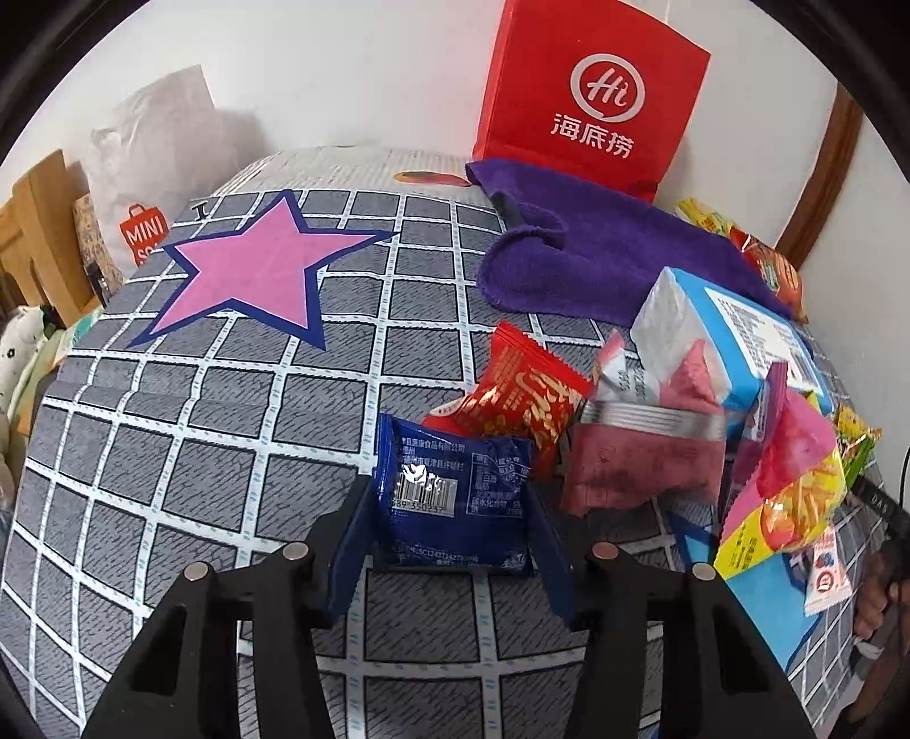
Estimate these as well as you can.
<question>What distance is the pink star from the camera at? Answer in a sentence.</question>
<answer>The camera depth at the pink star is 186 mm.</answer>
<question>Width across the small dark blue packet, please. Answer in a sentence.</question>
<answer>Side to side, the width of the small dark blue packet is about 47 mm.</answer>
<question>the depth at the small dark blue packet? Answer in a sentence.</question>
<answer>Seen from the camera, the small dark blue packet lies at a depth of 106 mm.</answer>
